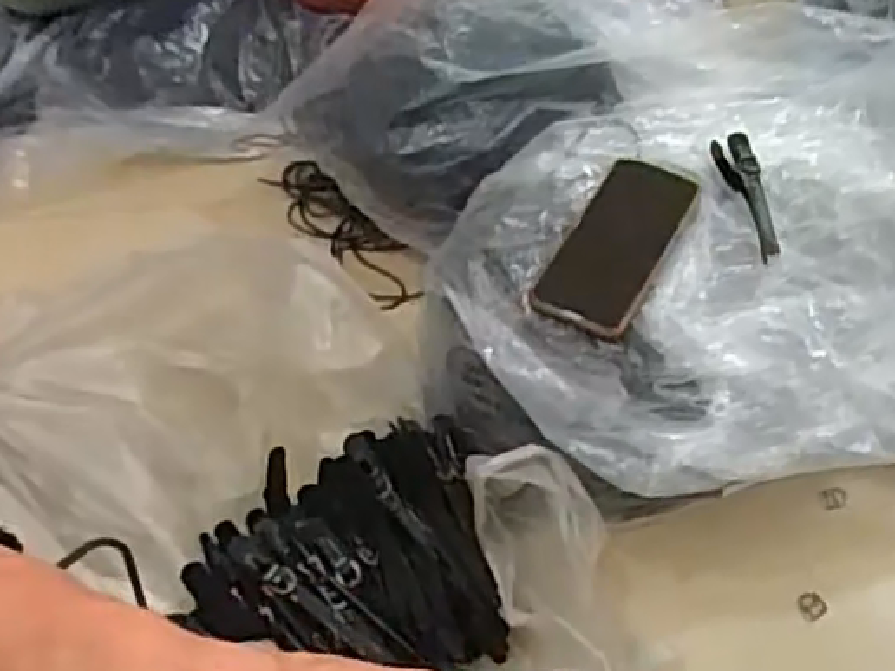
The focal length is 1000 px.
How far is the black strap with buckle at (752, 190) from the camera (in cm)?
82.1
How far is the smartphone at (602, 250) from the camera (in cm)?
77.6
